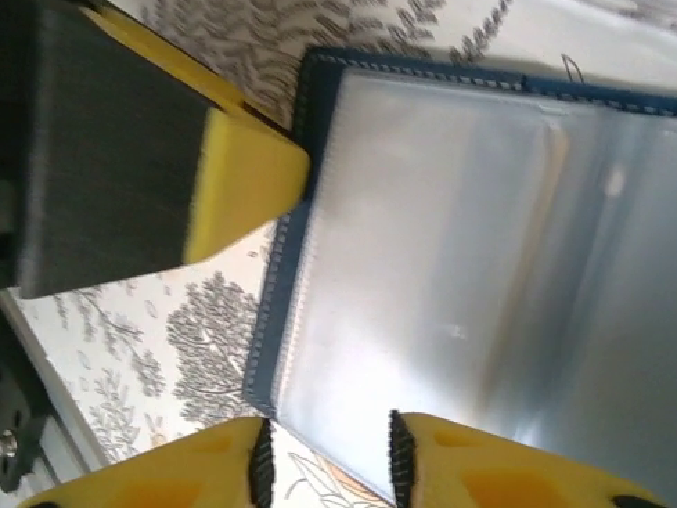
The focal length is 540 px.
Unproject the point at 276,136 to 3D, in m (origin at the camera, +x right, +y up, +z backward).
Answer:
(-0.015, 0.028, -0.127)

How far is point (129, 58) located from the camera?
0.316 ft

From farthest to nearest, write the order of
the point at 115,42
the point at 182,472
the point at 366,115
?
the point at 366,115 > the point at 115,42 > the point at 182,472

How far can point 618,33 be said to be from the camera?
103 mm

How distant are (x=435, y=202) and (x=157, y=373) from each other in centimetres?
13.6

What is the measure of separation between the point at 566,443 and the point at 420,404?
3.5cm

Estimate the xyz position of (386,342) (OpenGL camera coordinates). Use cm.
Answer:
(1.2, -2.3, -14.1)

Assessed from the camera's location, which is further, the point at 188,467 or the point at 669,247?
the point at 669,247

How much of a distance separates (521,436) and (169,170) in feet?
0.309

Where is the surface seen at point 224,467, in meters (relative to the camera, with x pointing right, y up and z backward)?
(-0.015, -0.028, -0.072)

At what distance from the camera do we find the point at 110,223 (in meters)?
0.109

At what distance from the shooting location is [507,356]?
0.398 ft

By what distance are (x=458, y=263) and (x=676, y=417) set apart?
5.1cm

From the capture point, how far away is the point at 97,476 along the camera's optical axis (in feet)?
0.228

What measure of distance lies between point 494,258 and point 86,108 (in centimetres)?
8.9

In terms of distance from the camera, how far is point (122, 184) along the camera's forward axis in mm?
106

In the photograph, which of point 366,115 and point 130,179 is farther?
point 366,115

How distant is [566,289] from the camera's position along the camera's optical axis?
0.112 m

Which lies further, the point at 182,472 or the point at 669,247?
the point at 669,247

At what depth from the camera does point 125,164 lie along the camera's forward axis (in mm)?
105

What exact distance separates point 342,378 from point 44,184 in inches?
3.53

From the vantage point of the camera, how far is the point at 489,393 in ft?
0.409

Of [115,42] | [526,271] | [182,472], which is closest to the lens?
[182,472]
